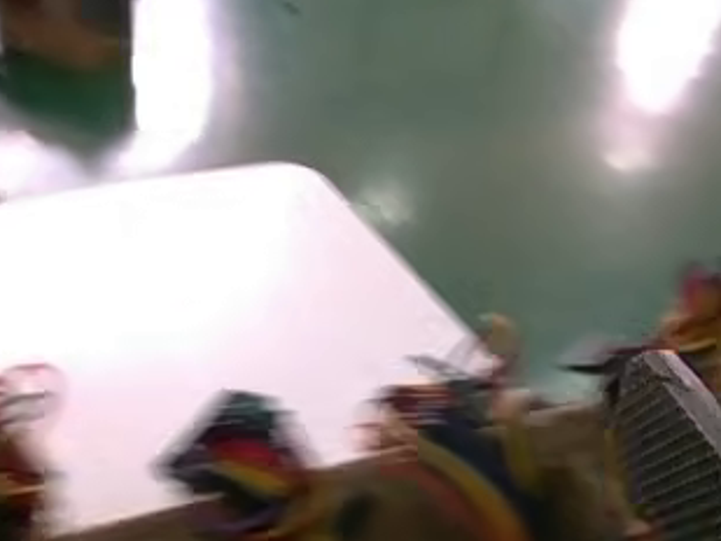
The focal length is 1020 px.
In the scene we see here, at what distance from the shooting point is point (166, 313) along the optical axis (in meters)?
0.886

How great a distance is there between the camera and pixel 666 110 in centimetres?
299.7

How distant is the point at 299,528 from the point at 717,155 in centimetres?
266.2

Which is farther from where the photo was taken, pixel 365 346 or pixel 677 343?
pixel 365 346

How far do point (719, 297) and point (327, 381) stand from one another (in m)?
0.458

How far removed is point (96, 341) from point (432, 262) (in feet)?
4.940

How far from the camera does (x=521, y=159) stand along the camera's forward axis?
2.713 metres

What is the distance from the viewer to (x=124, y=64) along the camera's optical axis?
9.746 ft

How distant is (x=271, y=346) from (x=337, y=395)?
81 mm

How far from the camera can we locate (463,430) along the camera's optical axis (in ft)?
1.289

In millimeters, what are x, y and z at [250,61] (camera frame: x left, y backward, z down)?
(337, -3056, -619)

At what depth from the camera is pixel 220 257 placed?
0.962m

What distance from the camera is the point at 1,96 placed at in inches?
108.01

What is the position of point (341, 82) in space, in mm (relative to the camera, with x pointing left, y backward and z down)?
(66, -2987, -537)

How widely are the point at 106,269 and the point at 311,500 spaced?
64.5cm

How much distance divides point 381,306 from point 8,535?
2.059ft

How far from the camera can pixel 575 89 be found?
120.14 inches

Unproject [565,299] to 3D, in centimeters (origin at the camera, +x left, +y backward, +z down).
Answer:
(-42.4, -223.8, 6.5)

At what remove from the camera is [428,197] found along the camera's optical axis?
2.521 meters
